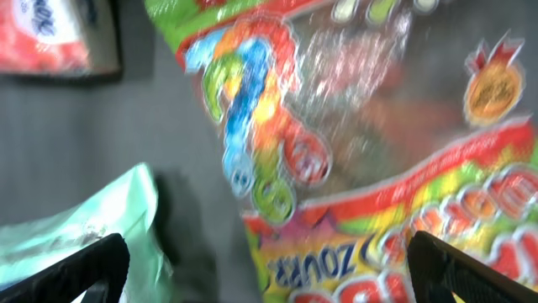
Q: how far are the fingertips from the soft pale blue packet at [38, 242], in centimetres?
That's about 11 centimetres.
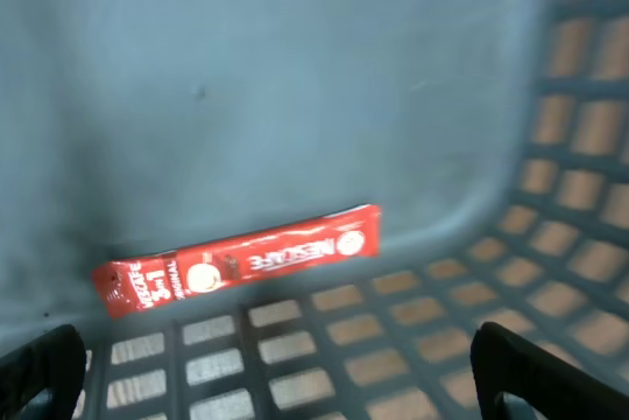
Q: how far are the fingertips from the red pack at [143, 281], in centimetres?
That's about 12 centimetres.
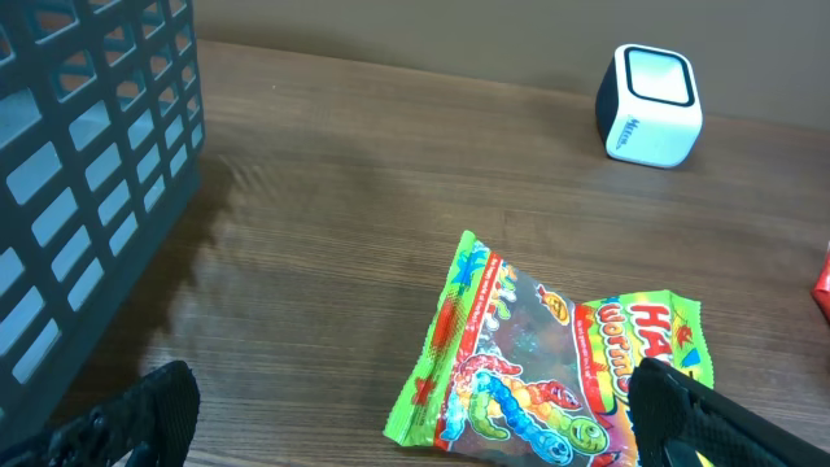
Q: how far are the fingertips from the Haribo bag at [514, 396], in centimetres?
That's about 13 centimetres.
